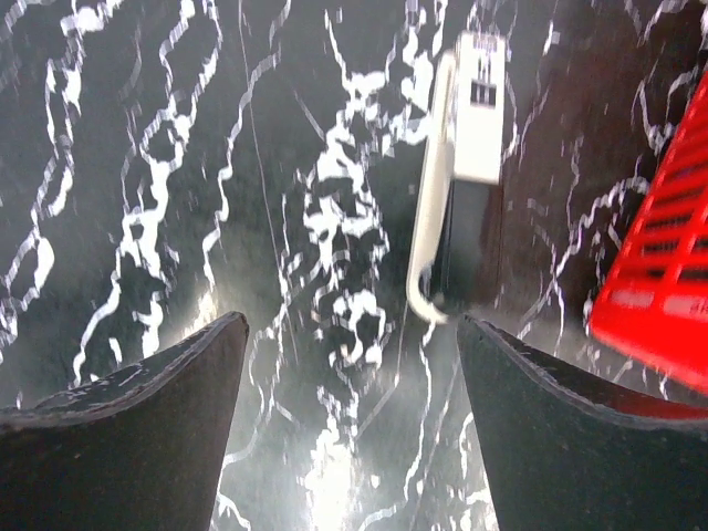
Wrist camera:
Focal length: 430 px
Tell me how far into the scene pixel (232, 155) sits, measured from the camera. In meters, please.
Approx. 0.249 m
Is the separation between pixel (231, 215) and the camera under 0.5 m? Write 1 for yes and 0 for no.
1
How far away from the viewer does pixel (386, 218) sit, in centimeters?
Approx. 25.3 cm
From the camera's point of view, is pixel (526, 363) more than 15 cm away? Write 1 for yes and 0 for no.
0
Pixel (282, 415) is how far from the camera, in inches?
Approx. 9.8 in
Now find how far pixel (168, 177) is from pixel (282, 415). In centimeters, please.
Approx. 15.1 cm
